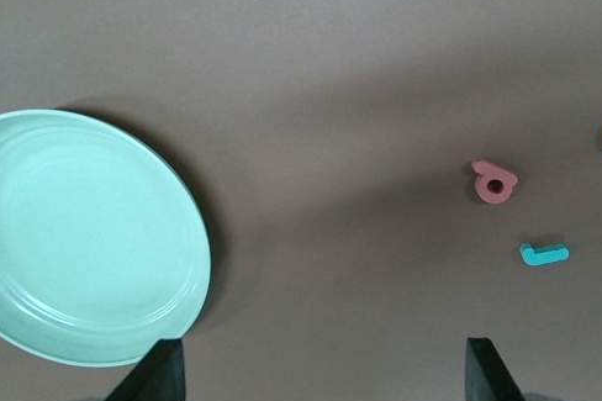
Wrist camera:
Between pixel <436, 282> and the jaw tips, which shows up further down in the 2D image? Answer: The jaw tips
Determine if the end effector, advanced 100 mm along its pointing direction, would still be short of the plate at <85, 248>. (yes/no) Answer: Yes
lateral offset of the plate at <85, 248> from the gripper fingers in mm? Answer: Left 190 mm
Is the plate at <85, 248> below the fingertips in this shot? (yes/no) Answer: No
